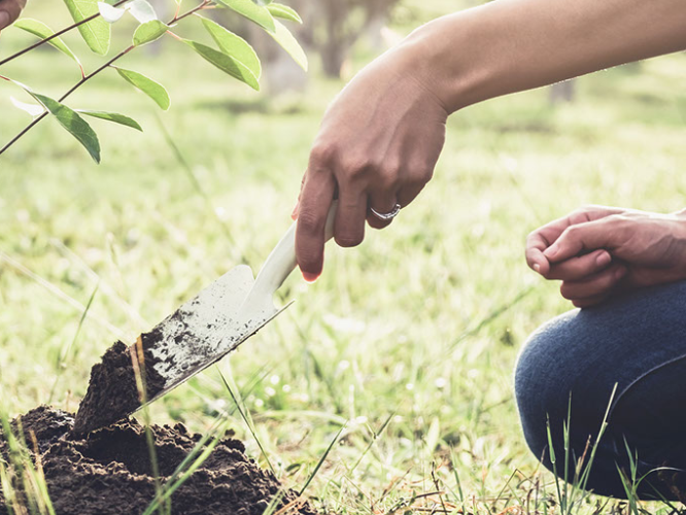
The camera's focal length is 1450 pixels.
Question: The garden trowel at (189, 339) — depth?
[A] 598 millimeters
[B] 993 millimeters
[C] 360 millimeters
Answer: B

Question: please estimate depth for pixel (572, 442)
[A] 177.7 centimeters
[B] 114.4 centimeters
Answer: B

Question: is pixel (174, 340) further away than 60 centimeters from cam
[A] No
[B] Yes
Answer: B

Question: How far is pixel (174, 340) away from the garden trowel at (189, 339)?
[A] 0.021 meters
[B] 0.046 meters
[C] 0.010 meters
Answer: C

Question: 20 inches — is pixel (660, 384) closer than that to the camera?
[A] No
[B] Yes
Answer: A

